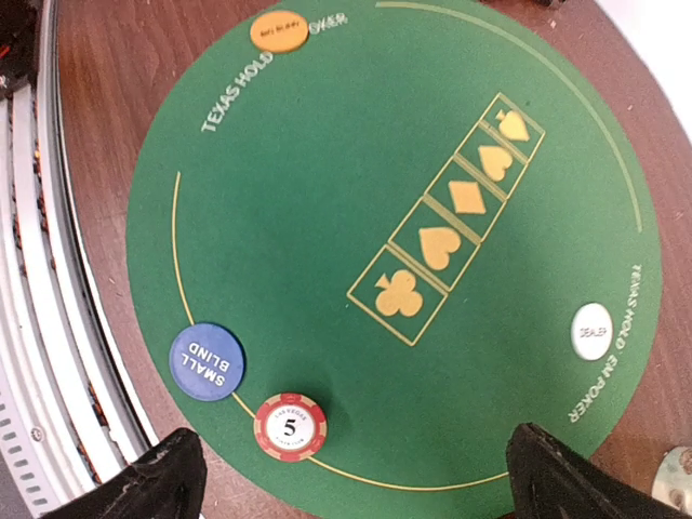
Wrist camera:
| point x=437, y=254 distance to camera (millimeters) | 248 |
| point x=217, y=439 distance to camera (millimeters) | 202 |
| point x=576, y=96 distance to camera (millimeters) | 307 |
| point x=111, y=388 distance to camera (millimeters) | 199 |
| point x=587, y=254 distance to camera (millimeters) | 270 |
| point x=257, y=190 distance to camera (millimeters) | 237 |
